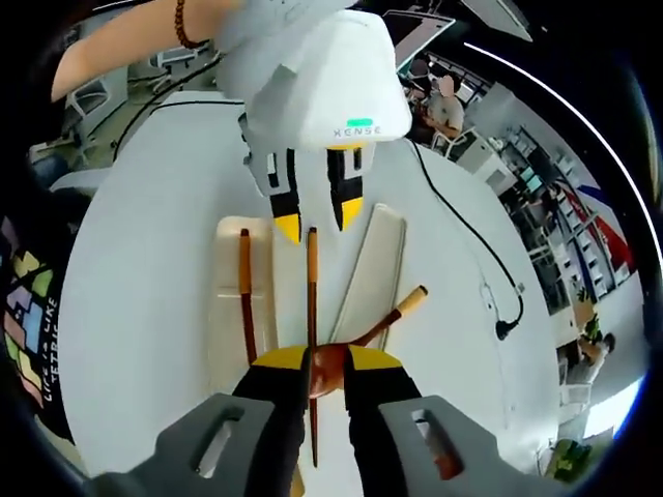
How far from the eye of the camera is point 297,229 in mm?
190

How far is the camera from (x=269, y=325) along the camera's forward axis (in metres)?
0.165

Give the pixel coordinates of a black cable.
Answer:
(481, 237)

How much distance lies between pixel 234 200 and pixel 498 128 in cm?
544.4

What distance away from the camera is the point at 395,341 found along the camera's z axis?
201 mm

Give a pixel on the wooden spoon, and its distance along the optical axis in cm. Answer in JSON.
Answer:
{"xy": [400, 309], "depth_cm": 21.0}

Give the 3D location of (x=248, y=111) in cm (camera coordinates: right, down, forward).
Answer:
(-3.6, -6.1, 7.9)

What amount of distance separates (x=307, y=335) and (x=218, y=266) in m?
0.097

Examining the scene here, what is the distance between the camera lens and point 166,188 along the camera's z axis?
18.4 centimetres

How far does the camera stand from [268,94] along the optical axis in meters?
0.066

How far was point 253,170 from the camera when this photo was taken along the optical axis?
14.0 cm

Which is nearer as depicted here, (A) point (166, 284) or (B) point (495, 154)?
(A) point (166, 284)

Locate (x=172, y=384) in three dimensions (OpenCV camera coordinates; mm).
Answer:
(-116, 102, 107)

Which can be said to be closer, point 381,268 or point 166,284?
point 166,284

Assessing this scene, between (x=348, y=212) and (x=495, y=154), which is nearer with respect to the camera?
(x=348, y=212)

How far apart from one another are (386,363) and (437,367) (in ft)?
0.584

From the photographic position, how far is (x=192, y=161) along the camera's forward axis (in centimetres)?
21.7

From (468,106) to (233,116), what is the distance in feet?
19.725

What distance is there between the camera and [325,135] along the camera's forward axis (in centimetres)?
6.9
